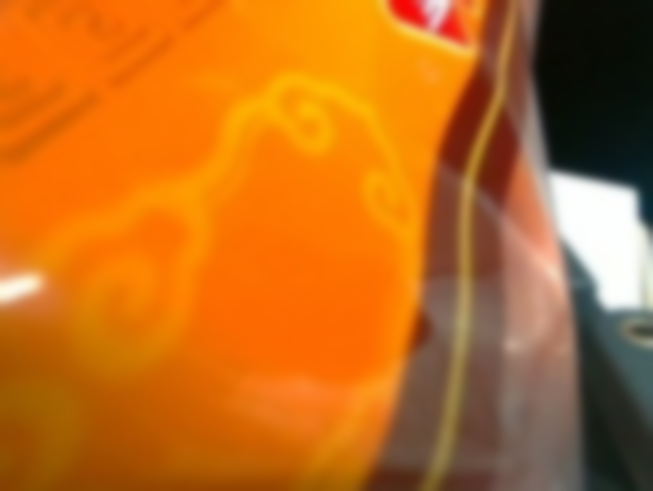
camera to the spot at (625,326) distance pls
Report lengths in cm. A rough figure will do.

8

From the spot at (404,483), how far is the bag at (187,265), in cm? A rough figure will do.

3

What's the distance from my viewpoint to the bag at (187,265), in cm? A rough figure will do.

5

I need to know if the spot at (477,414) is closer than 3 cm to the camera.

no

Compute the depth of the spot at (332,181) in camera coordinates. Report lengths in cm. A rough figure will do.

6

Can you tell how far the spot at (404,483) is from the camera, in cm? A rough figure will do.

6

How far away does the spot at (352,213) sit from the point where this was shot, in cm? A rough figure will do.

6

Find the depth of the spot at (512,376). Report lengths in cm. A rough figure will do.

7

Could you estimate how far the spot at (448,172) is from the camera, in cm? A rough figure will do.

7

